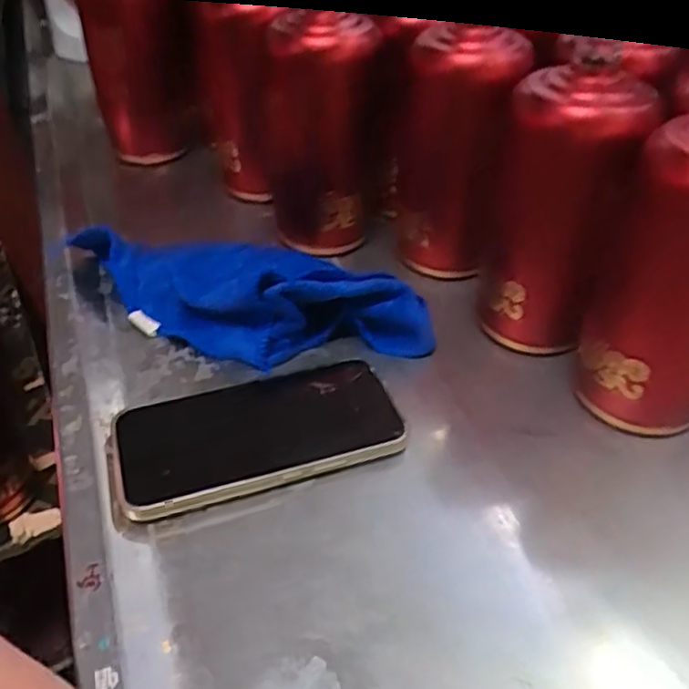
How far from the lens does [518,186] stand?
40.1 cm

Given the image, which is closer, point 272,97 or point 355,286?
point 355,286

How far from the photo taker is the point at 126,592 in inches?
11.70

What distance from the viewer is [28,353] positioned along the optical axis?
633 mm

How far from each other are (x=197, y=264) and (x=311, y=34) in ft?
0.576

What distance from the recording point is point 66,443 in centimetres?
35.6

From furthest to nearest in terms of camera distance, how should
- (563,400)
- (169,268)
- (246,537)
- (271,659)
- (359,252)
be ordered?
(359,252) > (169,268) > (563,400) > (246,537) > (271,659)

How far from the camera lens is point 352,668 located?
0.903ft

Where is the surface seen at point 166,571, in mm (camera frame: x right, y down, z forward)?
(-85, 109, 311)

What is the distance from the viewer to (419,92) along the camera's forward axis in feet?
1.437

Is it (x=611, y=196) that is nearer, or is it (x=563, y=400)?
(x=611, y=196)

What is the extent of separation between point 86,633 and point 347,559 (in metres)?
0.119

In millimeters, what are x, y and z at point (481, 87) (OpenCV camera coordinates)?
(85, -159, 402)

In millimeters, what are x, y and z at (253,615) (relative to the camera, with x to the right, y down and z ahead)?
(-41, 124, 297)

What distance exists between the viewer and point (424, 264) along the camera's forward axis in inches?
19.00

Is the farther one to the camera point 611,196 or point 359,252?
point 359,252

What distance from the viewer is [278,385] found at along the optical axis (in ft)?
1.268

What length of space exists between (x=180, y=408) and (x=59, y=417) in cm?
7.1

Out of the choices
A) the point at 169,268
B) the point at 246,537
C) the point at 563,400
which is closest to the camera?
the point at 246,537

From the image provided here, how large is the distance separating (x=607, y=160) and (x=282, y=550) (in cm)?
26.1

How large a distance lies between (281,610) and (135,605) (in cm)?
6.6

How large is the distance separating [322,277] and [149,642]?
0.747 feet

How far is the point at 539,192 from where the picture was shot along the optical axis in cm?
38.7
